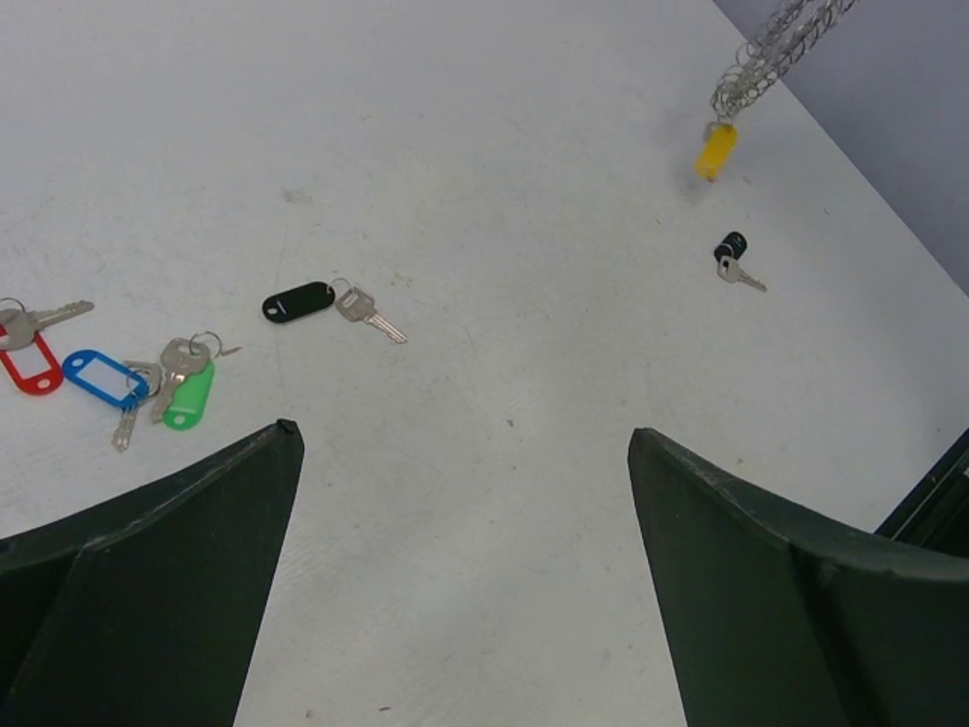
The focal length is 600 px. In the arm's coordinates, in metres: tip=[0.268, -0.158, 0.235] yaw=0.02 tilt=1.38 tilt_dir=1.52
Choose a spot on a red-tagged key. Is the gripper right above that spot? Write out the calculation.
Red-tagged key: pixel (29, 364)
Where the gripper would land: (347, 570)
Error right in the picture ~ -0.187 m
Error up in the picture ~ 0.096 m
Picture right, in the arm's axes = (cos(yaw), sin(yaw)) = (cos(0.02), sin(0.02)) = (1.000, 0.020)
Picture up, in the arm's axes = (-sin(yaw), cos(yaw)) = (-0.020, 1.000)
Move = error right * picture right + error up * picture up = -0.187 * (1.000, 0.020) + 0.096 * (-0.020, 1.000) = (-0.189, 0.092) m
Target = tip + move = (0.268, -0.158) + (-0.189, 0.092) = (0.079, -0.066) m
Distance to move = sqrt((-0.189)**2 + 0.092**2) = 0.210 m
Lined up (within 0.02 m)? 0.210 >= 0.02, so no
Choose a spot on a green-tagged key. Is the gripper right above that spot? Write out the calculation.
Green-tagged key: pixel (193, 397)
Where the gripper would land: (347, 570)
Error right in the picture ~ -0.101 m
Error up in the picture ~ 0.089 m
Picture right, in the arm's axes = (cos(yaw), sin(yaw)) = (cos(0.02), sin(0.02)) = (1.000, 0.020)
Picture up, in the arm's axes = (-sin(yaw), cos(yaw)) = (-0.020, 1.000)
Move = error right * picture right + error up * picture up = -0.101 * (1.000, 0.020) + 0.089 * (-0.020, 1.000) = (-0.103, 0.087) m
Target = tip + move = (0.268, -0.158) + (-0.103, 0.087) = (0.165, -0.071) m
Distance to move = sqrt((-0.103)**2 + 0.087**2) = 0.135 m
Lined up (within 0.02 m)? 0.135 >= 0.02, so no
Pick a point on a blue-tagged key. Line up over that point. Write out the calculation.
Blue-tagged key: pixel (103, 379)
Where the gripper would land: (347, 570)
Error right in the picture ~ -0.148 m
Error up in the picture ~ 0.092 m
Picture right, in the arm's axes = (cos(yaw), sin(yaw)) = (cos(0.02), sin(0.02)) = (1.000, 0.020)
Picture up, in the arm's axes = (-sin(yaw), cos(yaw)) = (-0.020, 1.000)
Move = error right * picture right + error up * picture up = -0.148 * (1.000, 0.020) + 0.092 * (-0.020, 1.000) = (-0.150, 0.089) m
Target = tip + move = (0.268, -0.158) + (-0.150, 0.089) = (0.118, -0.069) m
Distance to move = sqrt((-0.150)**2 + 0.089**2) = 0.174 m
Lined up already (within 0.02 m)? 0.174 >= 0.02, so no
